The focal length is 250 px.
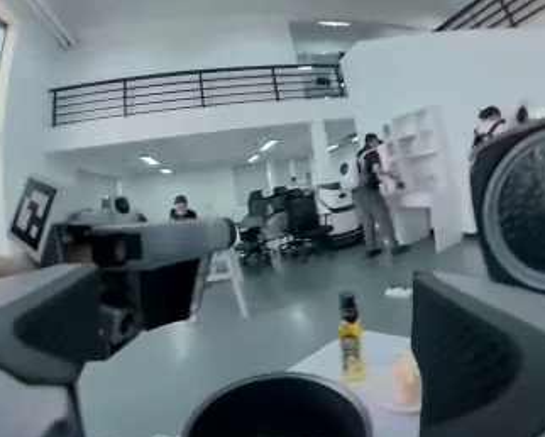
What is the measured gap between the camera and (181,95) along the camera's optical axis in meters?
4.377

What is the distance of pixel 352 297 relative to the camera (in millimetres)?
530

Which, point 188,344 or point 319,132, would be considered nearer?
point 188,344

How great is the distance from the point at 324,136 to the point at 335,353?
4.764 metres

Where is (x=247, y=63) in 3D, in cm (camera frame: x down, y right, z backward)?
(-319.0, -49.0, -461.1)

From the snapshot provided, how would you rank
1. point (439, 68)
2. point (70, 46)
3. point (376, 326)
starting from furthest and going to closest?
point (70, 46)
point (439, 68)
point (376, 326)

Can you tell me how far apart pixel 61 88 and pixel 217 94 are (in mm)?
3202

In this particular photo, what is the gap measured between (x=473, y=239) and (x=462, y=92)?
1955 millimetres

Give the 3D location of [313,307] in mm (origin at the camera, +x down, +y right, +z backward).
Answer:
(833, 383, -2413)

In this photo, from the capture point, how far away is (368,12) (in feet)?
16.583

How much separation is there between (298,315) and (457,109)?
3095mm

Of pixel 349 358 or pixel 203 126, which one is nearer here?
pixel 349 358

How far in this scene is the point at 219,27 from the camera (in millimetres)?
4376

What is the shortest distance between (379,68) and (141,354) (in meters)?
4.975

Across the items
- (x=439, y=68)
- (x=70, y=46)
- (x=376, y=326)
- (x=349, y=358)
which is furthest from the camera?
(x=70, y=46)

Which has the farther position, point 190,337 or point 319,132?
point 319,132

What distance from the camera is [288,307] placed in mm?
2505

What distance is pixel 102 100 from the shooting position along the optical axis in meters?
3.944

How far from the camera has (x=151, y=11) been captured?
3927 mm

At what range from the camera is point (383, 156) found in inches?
162.30

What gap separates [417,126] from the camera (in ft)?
10.781

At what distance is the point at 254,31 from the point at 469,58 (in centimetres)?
429.8

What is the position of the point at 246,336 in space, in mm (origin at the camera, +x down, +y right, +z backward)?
(965, -201, -2080)
